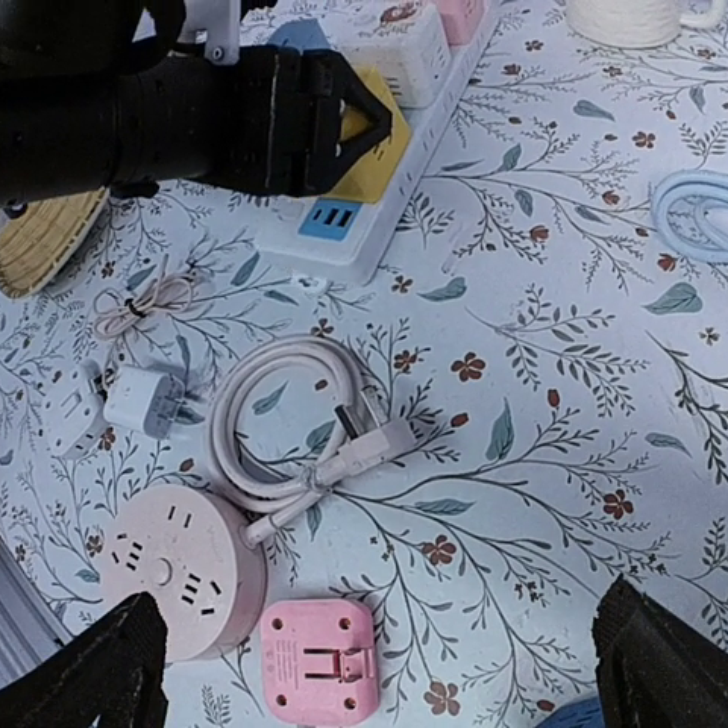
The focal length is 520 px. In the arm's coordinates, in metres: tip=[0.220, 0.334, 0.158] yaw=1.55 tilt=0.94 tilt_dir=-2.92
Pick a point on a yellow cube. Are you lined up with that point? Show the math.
Yellow cube: at (366, 181)
Where the gripper would land if lowered vertically: (481, 604)
Error right in the image ~ -0.035 m
Error up in the image ~ 0.223 m
Image right, in the arm's axes = (cos(yaw), sin(yaw)) = (cos(1.55), sin(1.55)) = (0.021, 1.000)
Image up, in the arm's axes = (-sin(yaw), cos(yaw)) = (-1.000, 0.021)
Move = error right * image right + error up * image up = -0.035 * (0.021, 1.000) + 0.223 * (-1.000, 0.021) = (-0.224, -0.030) m
Goal = tip + move = (0.220, 0.334) + (-0.224, -0.030) = (-0.004, 0.304) m
Length of the move = sqrt((-0.224)**2 + (-0.030)**2) = 0.226 m
Lined up (within 0.02 m)? 0.226 >= 0.02, so no
